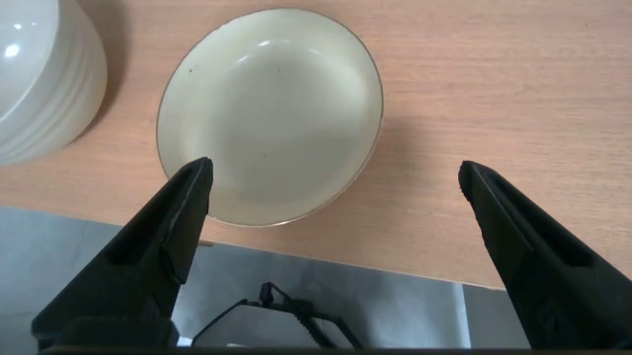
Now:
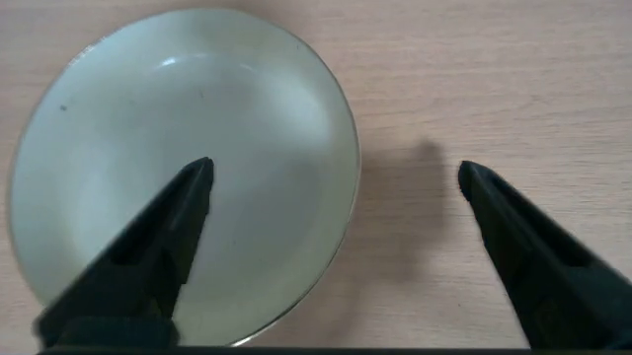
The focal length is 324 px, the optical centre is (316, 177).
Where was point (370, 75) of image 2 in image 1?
[401, 63]
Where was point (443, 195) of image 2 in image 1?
[445, 152]
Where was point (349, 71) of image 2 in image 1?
[385, 59]
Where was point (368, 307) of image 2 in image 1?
[379, 223]
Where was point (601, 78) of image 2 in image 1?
[587, 75]
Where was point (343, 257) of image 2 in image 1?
[365, 189]
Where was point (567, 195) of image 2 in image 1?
[542, 160]
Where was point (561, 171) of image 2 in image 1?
[540, 142]
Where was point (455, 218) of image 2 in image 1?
[453, 169]
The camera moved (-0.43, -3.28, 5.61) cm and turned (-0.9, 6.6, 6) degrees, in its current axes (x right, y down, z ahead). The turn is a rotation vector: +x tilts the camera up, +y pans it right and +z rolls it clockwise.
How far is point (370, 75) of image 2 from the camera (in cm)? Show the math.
Same point in image 1: (401, 63)
Lens distortion: small
With the camera's turn undone = (401, 63) rotated by (0.9, -6.6, -6) degrees = (350, 53)
Shift in y = 53 - 75 = -22 px
Pixels from centre = 53 - 177 = -124 px
Depth = (focal length * move down - pixels from centre * move ahead) / shift = (324 * (-3.28) - (-124) * 5.61) / (-22) = (-1062.72 - (-695.64)) / (-22) = -367.08 / (-22) = 16.7 cm
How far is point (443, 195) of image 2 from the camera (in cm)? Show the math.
Same point in image 1: (445, 152)
Lens distortion: small
With the camera's turn undone = (445, 152) rotated by (0.9, -6.6, -6) degrees = (400, 137)
Shift in y = 137 - 195 = -58 px
Pixels from centre = 137 - 177 = -40 px
Depth = (focal length * move down - pixels from centre * move ahead) / shift = (324 * (-3.28) - (-40) * 5.61) / (-58) = (-1062.72 - (-224.4)) / (-58) = -838.32 / (-58) = 14.5 cm
